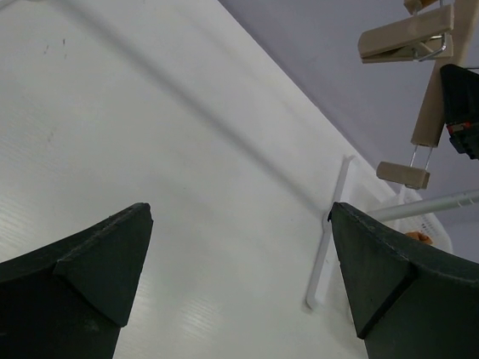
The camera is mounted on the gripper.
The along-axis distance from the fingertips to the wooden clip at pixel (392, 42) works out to 11.6cm.
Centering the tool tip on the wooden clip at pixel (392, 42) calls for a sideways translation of 9.5cm right.
